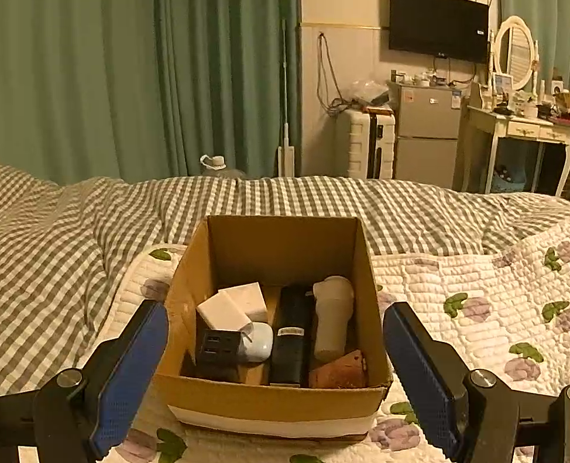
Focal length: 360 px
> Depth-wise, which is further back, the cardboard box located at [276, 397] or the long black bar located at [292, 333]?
the long black bar
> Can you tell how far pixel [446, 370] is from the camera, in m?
0.084 metres
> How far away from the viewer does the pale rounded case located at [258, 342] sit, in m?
0.368 metres
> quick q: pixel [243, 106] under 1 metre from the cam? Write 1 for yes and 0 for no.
0
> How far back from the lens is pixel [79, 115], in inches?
48.1 inches
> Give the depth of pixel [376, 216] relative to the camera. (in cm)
59.8 centimetres
